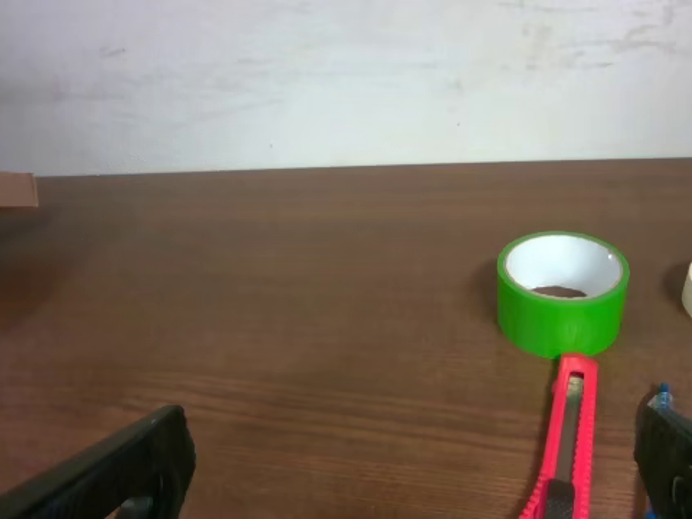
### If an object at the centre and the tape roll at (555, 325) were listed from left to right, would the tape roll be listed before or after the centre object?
after

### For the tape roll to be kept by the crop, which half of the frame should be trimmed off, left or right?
left

